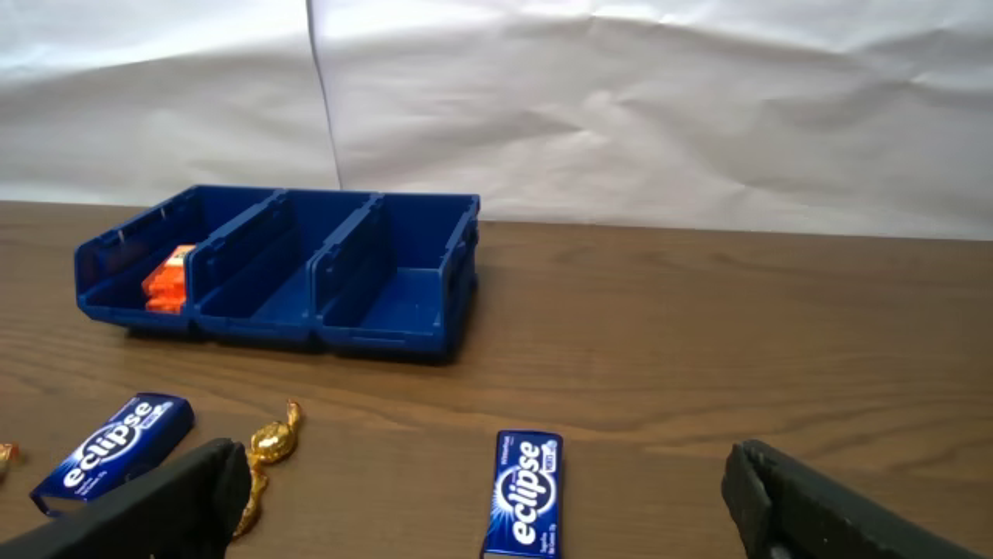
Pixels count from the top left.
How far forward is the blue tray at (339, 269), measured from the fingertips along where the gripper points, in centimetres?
27.9 cm
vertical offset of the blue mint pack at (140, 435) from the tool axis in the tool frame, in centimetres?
14.8 cm down
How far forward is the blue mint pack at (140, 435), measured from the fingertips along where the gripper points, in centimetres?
14.5 cm
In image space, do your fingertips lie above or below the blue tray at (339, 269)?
Below
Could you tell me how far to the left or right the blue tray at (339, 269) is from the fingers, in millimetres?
126 mm left
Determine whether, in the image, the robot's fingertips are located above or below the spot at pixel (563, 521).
Above
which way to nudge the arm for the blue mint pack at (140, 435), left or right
Left
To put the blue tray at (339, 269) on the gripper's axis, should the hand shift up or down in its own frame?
Down
